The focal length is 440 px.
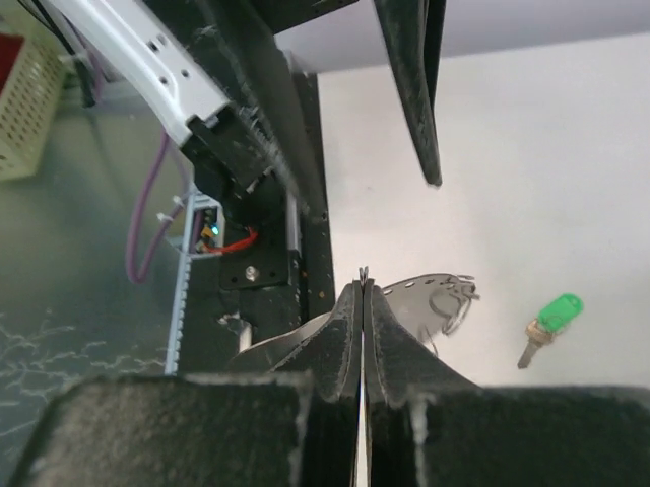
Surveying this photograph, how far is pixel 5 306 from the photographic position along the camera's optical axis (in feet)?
1.608

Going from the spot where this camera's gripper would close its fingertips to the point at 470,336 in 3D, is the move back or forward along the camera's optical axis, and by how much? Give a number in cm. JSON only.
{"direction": "forward", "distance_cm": 24.9}

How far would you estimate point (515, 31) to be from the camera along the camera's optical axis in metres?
0.665

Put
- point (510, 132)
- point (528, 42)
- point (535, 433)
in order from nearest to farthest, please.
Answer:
point (535, 433)
point (510, 132)
point (528, 42)

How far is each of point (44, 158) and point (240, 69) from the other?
60.0cm

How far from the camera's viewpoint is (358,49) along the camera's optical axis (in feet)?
2.244

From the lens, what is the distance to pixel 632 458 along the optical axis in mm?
28

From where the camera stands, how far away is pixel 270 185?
0.475 metres

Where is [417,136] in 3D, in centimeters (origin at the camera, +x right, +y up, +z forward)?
(2.9, 3.3, 13.3)

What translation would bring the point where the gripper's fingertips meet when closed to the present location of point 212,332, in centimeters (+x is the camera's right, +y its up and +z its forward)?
(-12.1, -6.9, 28.8)

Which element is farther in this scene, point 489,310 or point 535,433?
point 489,310

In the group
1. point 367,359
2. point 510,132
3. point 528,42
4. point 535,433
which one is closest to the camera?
point 535,433

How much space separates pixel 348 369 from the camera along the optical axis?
0.079 meters

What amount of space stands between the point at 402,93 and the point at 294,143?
0.038m

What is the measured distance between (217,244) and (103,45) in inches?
8.38

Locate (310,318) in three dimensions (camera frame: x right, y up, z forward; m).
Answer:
(-0.014, -0.075, 0.443)

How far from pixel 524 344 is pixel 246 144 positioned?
31.1 centimetres

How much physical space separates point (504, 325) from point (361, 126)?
31.5 centimetres

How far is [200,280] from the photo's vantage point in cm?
47.1

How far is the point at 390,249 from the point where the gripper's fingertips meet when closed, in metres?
0.320

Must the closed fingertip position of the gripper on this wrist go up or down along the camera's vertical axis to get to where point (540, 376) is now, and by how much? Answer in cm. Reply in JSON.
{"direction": "down", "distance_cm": 10.1}

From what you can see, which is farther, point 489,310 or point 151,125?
point 151,125

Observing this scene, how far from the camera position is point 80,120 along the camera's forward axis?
2.145ft

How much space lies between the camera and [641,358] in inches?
14.24

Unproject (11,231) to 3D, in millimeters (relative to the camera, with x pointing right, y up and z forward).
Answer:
(-367, 14, 550)

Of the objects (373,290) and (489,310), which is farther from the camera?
(489,310)

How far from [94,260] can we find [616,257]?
1.830ft
